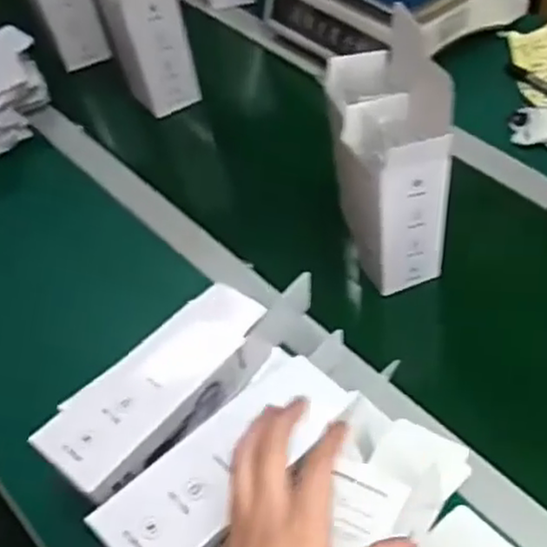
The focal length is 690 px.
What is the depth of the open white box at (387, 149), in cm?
71.7
